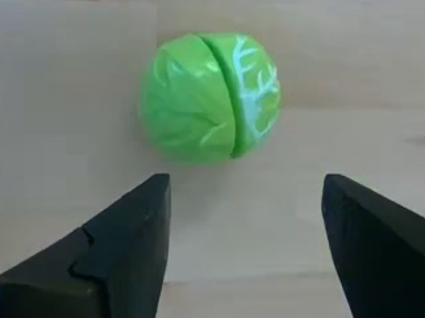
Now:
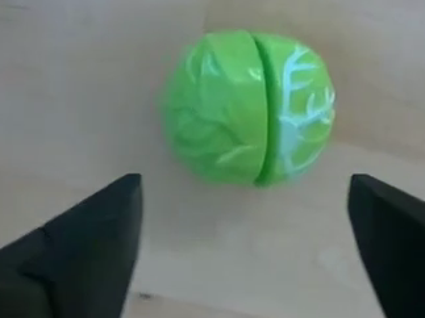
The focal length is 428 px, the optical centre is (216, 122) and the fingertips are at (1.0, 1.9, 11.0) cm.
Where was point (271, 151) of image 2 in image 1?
[239, 124]
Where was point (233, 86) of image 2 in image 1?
[197, 79]
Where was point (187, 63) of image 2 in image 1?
[154, 71]
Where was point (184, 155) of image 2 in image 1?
[170, 146]
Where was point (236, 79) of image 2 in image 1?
[198, 74]
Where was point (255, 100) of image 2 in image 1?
[217, 86]
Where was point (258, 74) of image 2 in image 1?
[214, 66]
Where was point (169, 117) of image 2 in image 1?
[148, 119]
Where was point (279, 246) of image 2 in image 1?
[261, 207]
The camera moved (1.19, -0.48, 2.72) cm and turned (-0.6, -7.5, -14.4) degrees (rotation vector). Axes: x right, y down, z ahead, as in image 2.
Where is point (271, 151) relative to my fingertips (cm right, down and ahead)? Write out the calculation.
Same point in image 1: (239, 124)
Lens distortion: small
With the camera's turn undone = (239, 124) rotated by (0.6, 7.5, 14.4) degrees = (295, 132)
Disparity in x = 295 - 271 = 24 px
Pixels from centre = 295 - 216 = 79 px
Depth = (focal length * move right - pixels from centre * move ahead) / disparity = (428 * 1.19 - 79 * 2.72) / 24 = (509.32 - 214.88) / 24 = 294.44 / 24 = 12.3 cm
Right of the camera = (x - centre x) * depth / focal length = (271 - 216) * 12.3 / 428 = 1.6 cm
Down from the camera = (y - centre y) * depth / focal length = (151 - 122) * 12.3 / 428 = 0.8 cm
From the fingertips = (right, down, depth) - fingertips = (1.6, 0.8, 12.3) - (1.0, 1.9, 11.0) = (0.6, -1.1, 1.3) cm
Is that point where the fingertips would close? no
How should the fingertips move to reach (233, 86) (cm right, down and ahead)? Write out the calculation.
Same point in image 1: (197, 79)
Lens distortion: small
With the camera's turn undone = (197, 79) rotated by (0.6, 7.5, 14.4) degrees = (264, 78)
Disparity in x = 264 - 233 = 31 px
Pixels from centre = 264 - 216 = 48 px
Depth = (focal length * move right - pixels from centre * move ahead) / disparity = (428 * 1.19 - 48 * 2.72) / 31 = (509.32 - 130.56) / 31 = 378.76 / 31 = 12.2 cm
Right of the camera = (x - centre x) * depth / focal length = (233 - 216) * 12.2 / 428 = 0.5 cm
Down from the camera = (y - centre y) * depth / focal length = (86 - 122) * 12.2 / 428 = -1.0 cm
From the fingertips = (right, down, depth) - fingertips = (0.5, -1.0, 12.2) - (1.0, 1.9, 11.0) = (-0.5, -2.9, 1.2) cm
Is that point where the fingertips would close? no
